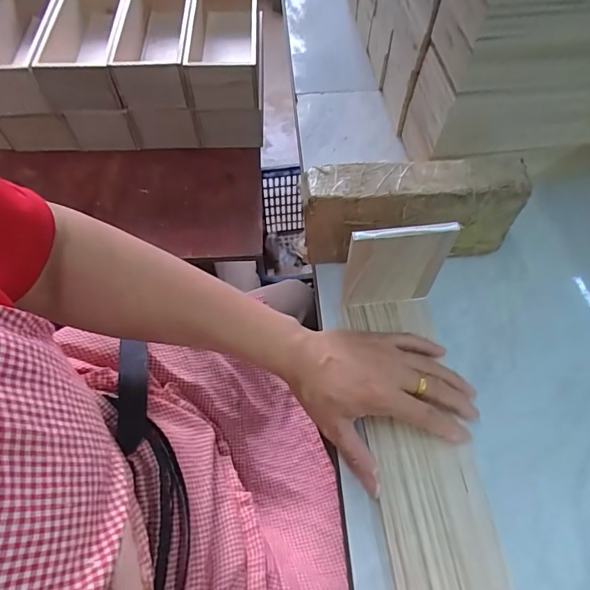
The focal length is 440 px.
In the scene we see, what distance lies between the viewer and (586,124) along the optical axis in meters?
0.47

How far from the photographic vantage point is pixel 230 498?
44.8 centimetres

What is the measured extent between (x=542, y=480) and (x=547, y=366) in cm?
11.0

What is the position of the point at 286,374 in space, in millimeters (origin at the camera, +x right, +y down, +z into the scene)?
(-7, 67, 370)

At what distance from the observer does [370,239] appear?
0.35m

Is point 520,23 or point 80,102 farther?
point 80,102

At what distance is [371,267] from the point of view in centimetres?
38.8

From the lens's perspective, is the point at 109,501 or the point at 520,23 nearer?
the point at 109,501

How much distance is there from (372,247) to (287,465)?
0.32 meters

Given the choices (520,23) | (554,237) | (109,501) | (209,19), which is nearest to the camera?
(109,501)

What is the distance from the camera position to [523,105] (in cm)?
43.0

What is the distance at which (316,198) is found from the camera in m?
0.39

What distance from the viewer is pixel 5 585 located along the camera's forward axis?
0.16 m

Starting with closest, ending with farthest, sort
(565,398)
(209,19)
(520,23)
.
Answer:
1. (520,23)
2. (565,398)
3. (209,19)

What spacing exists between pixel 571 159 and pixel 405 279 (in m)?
0.29

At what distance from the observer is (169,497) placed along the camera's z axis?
0.34m

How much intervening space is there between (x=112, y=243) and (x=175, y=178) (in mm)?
554

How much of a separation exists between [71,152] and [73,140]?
28 millimetres

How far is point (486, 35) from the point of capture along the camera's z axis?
35.9cm

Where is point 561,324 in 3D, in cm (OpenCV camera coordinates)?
(27.6, 3.1, 45.3)

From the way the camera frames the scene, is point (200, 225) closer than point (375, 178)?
No

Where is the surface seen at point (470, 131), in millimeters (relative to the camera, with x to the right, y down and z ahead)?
(182, -170, 453)

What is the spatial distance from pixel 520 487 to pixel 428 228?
9.09 inches
